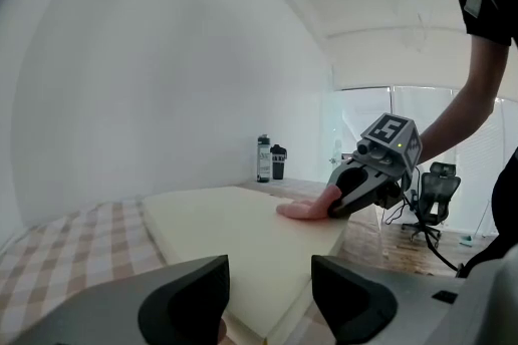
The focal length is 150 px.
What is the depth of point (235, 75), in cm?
68.0
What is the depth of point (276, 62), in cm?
91.8
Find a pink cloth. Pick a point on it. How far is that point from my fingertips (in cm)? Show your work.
Where the fingertips would meet: at (282, 249), depth ≈ 11.0 cm
Pink cloth: at (304, 210), depth ≈ 20.9 cm
Ahead = object depth - fingertip depth = 20.9 - 11.0 = 9.9 cm
Right of the fingertips ≈ 3.8 cm
Down from the fingertips ≈ -1.1 cm
Total distance = √(ahead² + right² + down²) = √(9.9² + 3.8² + (-1.1)²) = 10.7 cm
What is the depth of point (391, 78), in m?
1.773
